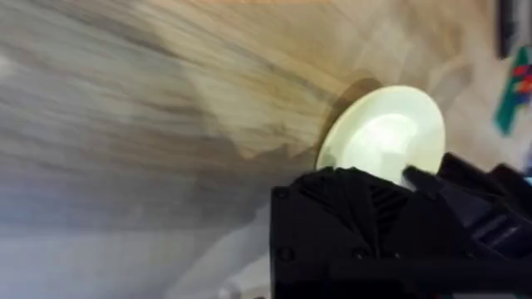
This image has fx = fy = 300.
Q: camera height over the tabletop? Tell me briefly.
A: The lens's height over the tabletop is 4.7 inches.
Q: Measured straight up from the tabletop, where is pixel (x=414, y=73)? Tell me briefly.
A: Measured up from the tabletop, pixel (x=414, y=73) is at 0.0 inches.
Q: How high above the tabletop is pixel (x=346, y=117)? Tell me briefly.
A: Pixel (x=346, y=117) is 0.7 inches above the tabletop.
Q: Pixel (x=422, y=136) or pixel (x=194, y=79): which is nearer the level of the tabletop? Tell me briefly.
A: Of pixel (x=422, y=136) and pixel (x=194, y=79), pixel (x=194, y=79) is lower.
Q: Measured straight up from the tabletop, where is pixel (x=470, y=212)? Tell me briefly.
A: Measured up from the tabletop, pixel (x=470, y=212) is at 2.8 inches.
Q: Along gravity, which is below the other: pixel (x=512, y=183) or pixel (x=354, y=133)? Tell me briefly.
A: The one that's lower is pixel (x=354, y=133).
